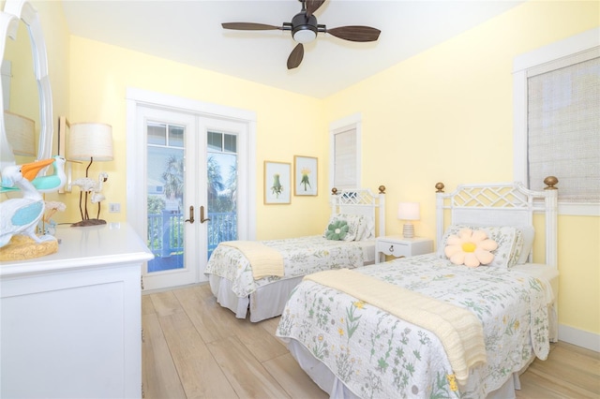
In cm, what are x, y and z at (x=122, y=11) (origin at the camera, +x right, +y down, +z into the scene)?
(-170, -180, 259)

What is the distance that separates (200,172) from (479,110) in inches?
133

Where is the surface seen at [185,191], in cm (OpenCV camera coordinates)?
(-154, -11, 364)

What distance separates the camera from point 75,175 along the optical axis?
9.55 feet

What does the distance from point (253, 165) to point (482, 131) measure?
286 cm

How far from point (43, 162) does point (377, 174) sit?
11.4 ft

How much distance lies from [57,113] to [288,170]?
112 inches

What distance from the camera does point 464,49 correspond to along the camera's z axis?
9.39ft

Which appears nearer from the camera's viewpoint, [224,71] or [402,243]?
[402,243]

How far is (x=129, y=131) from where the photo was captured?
3.19 metres

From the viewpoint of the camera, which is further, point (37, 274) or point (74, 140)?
point (74, 140)

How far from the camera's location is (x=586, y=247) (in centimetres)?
212

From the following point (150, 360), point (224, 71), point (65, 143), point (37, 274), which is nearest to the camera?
point (37, 274)

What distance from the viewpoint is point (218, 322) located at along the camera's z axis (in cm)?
259

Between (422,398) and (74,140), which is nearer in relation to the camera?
(422,398)

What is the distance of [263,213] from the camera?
4176mm

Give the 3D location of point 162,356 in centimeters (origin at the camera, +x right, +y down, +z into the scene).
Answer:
(-103, 118, 204)

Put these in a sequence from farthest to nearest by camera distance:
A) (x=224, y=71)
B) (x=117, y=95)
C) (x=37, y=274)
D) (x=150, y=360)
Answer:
1. (x=224, y=71)
2. (x=117, y=95)
3. (x=150, y=360)
4. (x=37, y=274)

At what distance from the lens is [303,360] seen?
176cm

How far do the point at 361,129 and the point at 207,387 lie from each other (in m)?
3.54

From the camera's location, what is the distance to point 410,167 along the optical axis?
339 cm

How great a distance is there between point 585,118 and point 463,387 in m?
2.30

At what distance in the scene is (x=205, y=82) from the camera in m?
3.69
